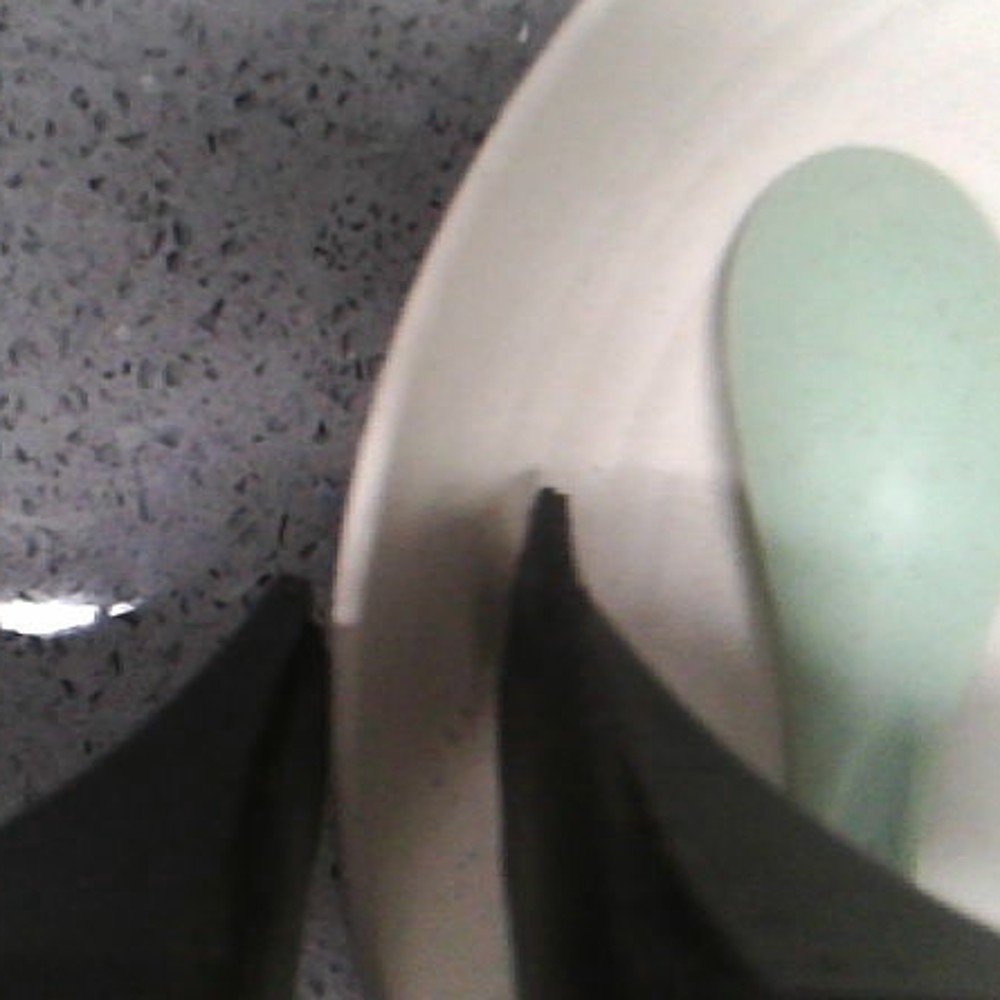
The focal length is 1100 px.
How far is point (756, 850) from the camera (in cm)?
7.4
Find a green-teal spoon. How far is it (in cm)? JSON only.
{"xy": [877, 342], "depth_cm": 13.6}
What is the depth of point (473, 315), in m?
0.121
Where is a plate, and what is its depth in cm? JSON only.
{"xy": [733, 50], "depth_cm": 12.7}
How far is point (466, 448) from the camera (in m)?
0.124
